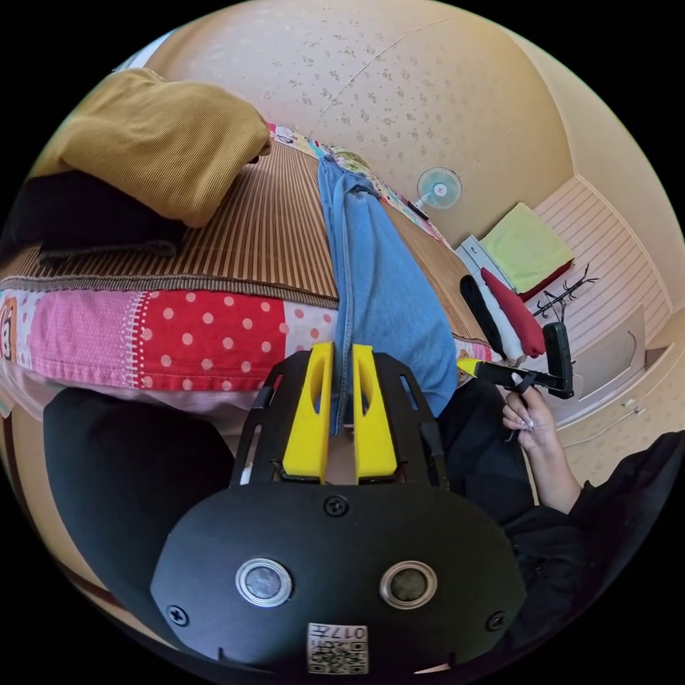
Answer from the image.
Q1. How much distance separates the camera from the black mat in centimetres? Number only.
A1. black mat not visible

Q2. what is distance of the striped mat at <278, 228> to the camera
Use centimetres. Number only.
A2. 23.9

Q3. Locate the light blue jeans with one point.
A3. <374, 285>

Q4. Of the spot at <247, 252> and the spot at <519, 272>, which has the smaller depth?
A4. spot at <247, 252>

